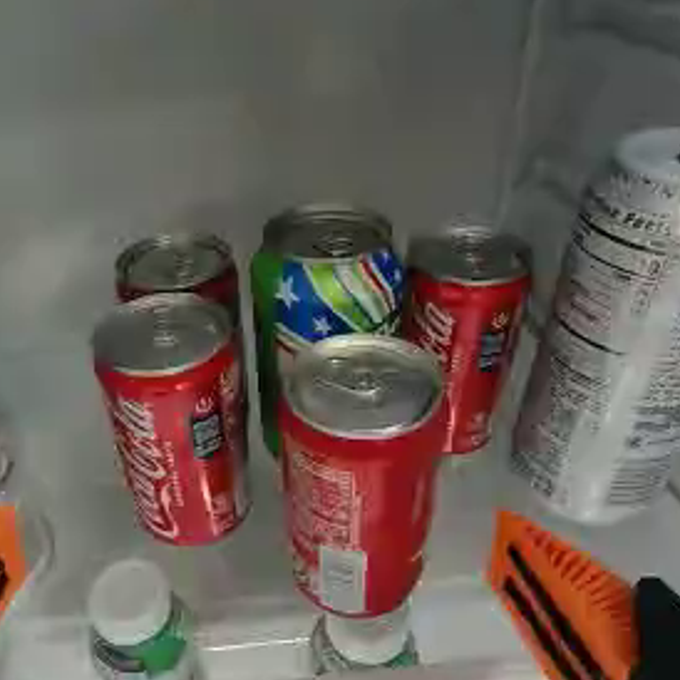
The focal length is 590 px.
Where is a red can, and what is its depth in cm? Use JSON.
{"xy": [462, 336], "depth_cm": 26.1}
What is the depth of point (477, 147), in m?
0.378
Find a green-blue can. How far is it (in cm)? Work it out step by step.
Position in the image: (328, 294)
Opposite edges: (256, 331), (400, 322)
Apparent size = sqrt((400 - 256)^2 + (331 - 322)^2) = 144 px
Real size: about 6.1 cm
Distance = focal length * real size / apparent size = 590 * 6.1 / 144 = 25.0 cm
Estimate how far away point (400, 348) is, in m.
0.212
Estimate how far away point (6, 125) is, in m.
0.344
